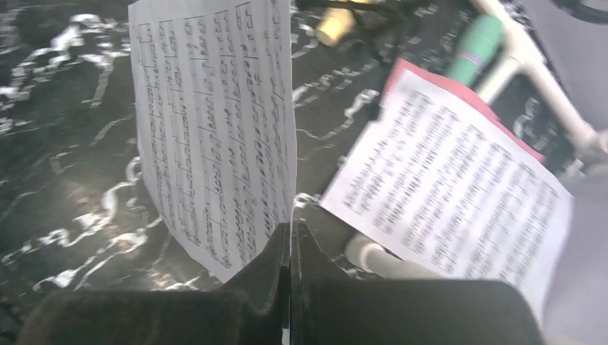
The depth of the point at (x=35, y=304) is 339 millimetres.
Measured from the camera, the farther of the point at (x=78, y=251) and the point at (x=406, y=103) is the point at (x=406, y=103).
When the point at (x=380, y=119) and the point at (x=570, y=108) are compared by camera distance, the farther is the point at (x=570, y=108).
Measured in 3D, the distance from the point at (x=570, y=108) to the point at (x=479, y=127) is 195 millimetres.
